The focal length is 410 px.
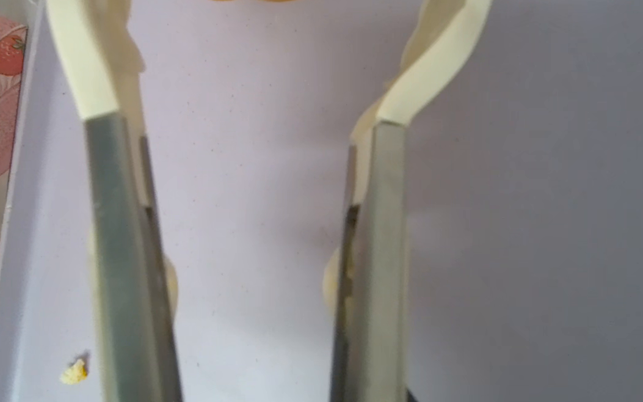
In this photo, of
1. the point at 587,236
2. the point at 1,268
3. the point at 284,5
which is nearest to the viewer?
the point at 587,236

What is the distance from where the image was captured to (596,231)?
115 mm

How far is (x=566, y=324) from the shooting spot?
11.8cm

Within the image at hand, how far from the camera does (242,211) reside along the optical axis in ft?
0.47

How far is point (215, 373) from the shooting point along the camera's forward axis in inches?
5.74

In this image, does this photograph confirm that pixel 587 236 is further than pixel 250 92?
No

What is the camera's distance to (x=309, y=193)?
0.444 feet

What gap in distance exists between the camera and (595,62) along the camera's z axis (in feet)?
0.37

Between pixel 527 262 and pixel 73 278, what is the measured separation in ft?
0.54

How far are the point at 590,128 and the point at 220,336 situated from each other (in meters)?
0.12

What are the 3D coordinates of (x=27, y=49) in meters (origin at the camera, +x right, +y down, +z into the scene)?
(-0.145, -0.069, 0.177)

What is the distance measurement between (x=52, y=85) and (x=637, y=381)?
217 mm

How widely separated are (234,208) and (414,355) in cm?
6.9

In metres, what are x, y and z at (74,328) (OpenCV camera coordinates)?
(-0.102, 0.048, 0.163)

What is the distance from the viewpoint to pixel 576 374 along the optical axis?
0.12m

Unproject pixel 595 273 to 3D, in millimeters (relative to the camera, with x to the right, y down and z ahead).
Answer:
(66, 16, 115)

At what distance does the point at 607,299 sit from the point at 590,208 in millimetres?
21

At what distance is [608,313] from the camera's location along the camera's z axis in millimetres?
115

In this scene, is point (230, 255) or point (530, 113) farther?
point (230, 255)

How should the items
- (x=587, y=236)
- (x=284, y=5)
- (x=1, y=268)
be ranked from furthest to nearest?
1. (x=1, y=268)
2. (x=284, y=5)
3. (x=587, y=236)

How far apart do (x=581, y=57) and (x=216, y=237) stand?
12.0 centimetres

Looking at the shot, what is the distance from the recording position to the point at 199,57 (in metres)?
0.15

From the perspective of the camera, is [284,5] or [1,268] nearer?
[284,5]
